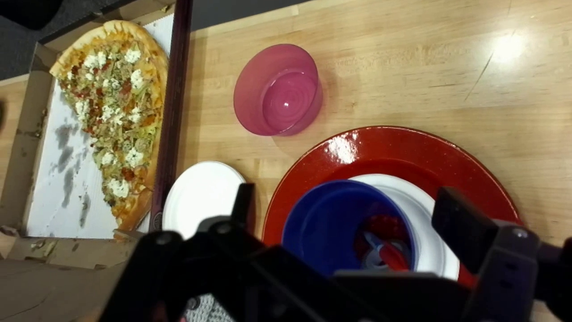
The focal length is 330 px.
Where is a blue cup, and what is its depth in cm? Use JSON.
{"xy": [330, 211], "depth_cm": 26.2}
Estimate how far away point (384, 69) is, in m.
0.385
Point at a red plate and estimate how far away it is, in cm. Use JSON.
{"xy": [402, 152], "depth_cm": 34.1}
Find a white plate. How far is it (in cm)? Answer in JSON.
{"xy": [201, 197], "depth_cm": 47.7}
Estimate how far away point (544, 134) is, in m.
0.299
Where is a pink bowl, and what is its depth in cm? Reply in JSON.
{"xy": [279, 86], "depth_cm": 44.7}
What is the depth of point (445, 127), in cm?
34.2
